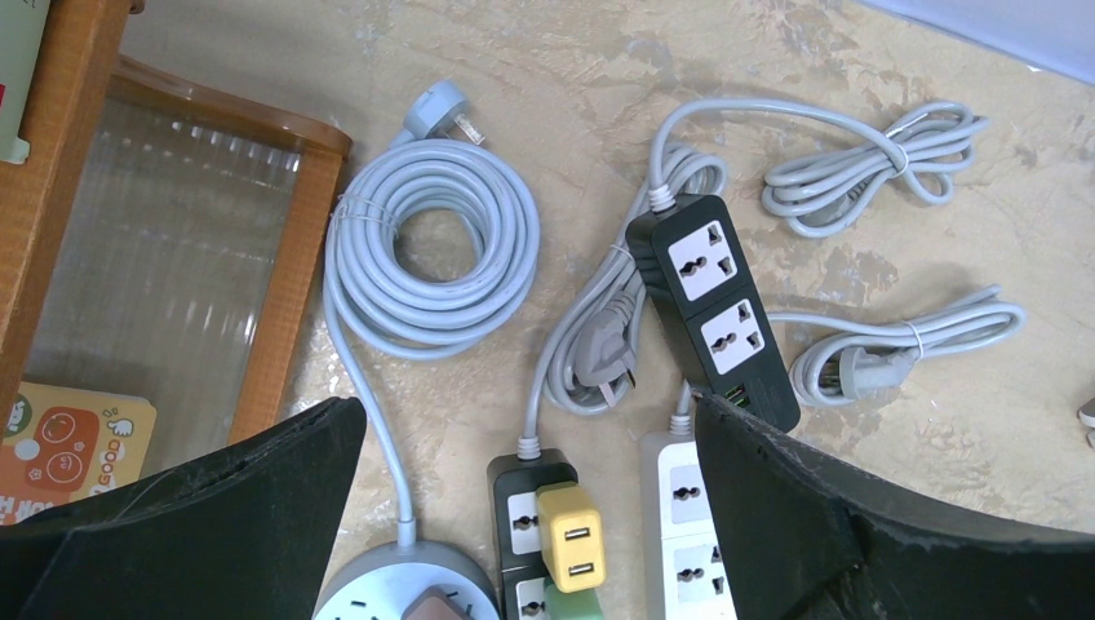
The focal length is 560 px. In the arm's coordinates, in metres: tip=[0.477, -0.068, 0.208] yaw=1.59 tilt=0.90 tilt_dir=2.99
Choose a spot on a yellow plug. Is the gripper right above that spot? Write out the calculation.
Yellow plug: pixel (568, 516)
Spot straight below the gripper: (473, 372)
Gap right in the image ≈ 0.041 m
Gap up in the image ≈ -0.065 m
Image right, in the arm's axes = (cos(yaw), sin(yaw)) = (cos(1.59), sin(1.59)) = (-0.019, 1.000)
Image up, in the arm's axes = (-sin(yaw), cos(yaw)) = (-1.000, -0.019)
Move = gap right * image right + gap up * image up = 0.041 * (-0.019, 1.000) + (-0.065) * (-1.000, -0.019) = (0.064, 0.042) m
Target = tip + move = (0.477, -0.068) + (0.064, 0.042) = (0.541, -0.026) m
Distance to move = sqrt(0.064^2 + 0.042^2) = 0.077 m
Lined up (within 0.02 m)? 0.077 >= 0.02, so no
